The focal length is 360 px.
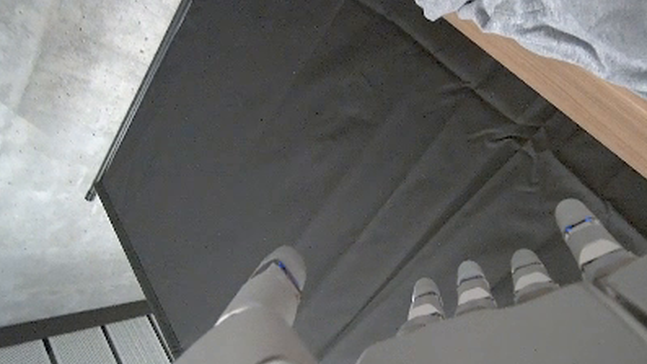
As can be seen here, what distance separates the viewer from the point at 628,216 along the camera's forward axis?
402 mm

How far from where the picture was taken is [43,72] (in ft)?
3.212

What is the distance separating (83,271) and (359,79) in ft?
4.604

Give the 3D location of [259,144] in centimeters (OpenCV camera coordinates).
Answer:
(-12.1, -6.4, 74.5)

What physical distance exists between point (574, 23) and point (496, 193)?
31.7 cm

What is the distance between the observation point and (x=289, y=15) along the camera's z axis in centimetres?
74.0

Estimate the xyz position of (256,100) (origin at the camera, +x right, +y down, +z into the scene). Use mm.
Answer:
(-128, -145, 764)

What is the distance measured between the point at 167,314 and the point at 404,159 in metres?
0.659

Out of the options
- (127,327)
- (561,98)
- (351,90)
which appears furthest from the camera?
(127,327)

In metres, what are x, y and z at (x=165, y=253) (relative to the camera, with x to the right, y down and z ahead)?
(-0.369, 0.161, 0.894)

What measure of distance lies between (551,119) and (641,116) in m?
0.169

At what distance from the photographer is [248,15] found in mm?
806

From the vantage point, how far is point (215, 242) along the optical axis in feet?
2.596

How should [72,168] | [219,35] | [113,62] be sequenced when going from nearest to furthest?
[219,35]
[113,62]
[72,168]

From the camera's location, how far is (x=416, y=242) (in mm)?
537

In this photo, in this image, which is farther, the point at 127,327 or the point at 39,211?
the point at 127,327

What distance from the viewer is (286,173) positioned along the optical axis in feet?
2.285

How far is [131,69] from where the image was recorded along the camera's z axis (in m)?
1.085

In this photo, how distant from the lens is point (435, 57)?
562mm

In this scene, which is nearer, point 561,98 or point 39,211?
point 561,98

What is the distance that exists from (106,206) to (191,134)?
0.400 meters

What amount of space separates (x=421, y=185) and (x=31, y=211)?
1227 millimetres

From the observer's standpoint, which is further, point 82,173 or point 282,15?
point 82,173
